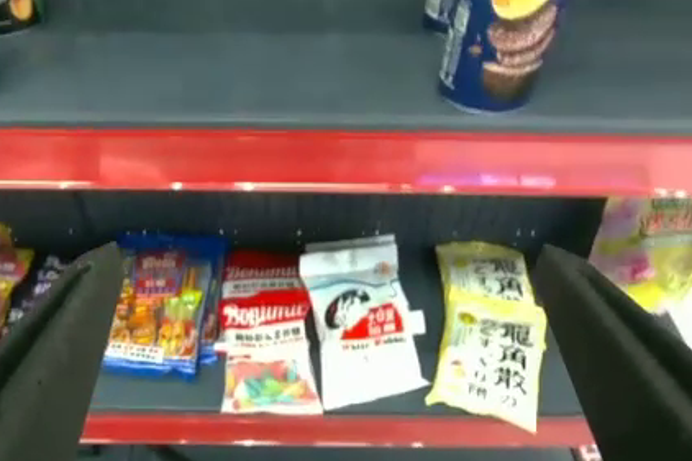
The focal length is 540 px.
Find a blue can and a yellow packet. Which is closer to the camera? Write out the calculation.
Blue can: at (504, 15), depth ≈ 32.2 cm
Yellow packet: at (481, 266), depth ≈ 81.3 cm
Compare the depths: 32.2 < 81.3
Answer: blue can
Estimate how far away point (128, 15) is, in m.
0.49
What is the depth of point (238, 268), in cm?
82.2
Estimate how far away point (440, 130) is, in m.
0.35
